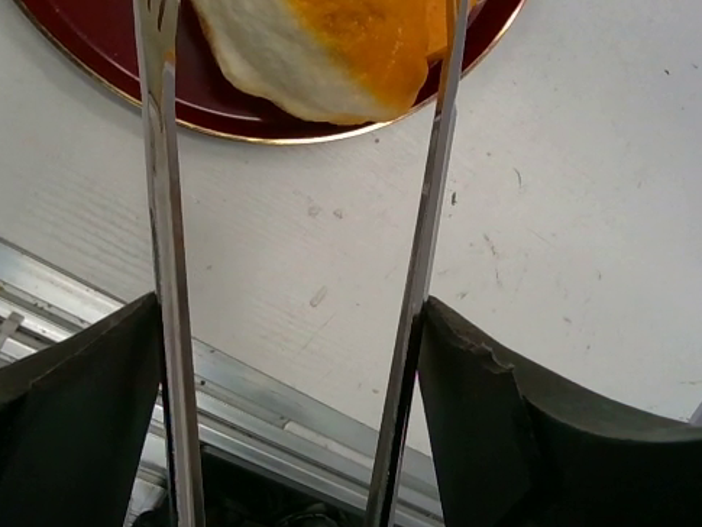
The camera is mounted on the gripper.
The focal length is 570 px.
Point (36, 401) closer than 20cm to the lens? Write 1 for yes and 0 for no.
1

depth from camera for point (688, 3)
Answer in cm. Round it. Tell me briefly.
About 37cm.

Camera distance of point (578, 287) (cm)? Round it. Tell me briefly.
Depth: 39cm.

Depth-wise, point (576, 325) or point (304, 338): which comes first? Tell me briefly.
Point (304, 338), it seems.

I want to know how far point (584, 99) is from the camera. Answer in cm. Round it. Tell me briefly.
Estimated at 36cm.

